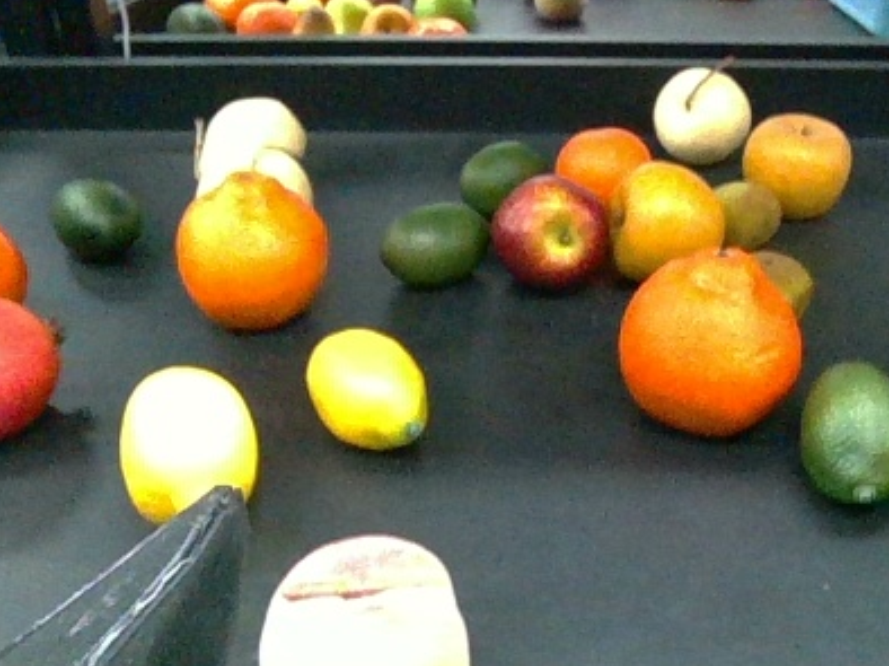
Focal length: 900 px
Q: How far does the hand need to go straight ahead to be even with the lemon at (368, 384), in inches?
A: around 13.0 inches
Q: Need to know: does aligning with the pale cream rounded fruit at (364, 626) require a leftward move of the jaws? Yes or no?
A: yes
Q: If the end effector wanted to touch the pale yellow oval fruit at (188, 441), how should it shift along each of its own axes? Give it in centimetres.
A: 17.7 centimetres to the left, 20.2 centimetres down, 27.5 centimetres forward
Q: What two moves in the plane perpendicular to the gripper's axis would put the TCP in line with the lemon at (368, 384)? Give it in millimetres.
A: 97 millimetres to the left, 206 millimetres down
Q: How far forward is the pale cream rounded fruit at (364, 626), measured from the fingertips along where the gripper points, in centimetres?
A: around 15.6 centimetres
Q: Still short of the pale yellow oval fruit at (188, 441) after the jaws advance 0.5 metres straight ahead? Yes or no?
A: no
